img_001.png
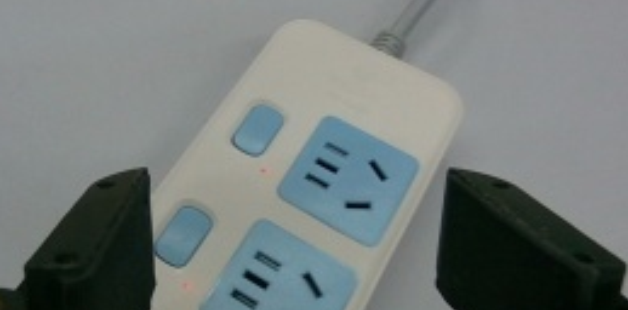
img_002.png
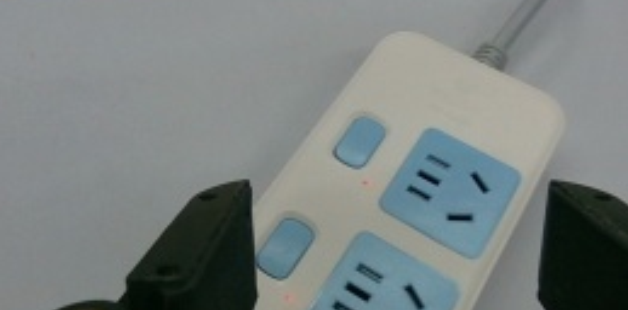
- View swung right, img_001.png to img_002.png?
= no
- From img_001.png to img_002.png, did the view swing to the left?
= yes
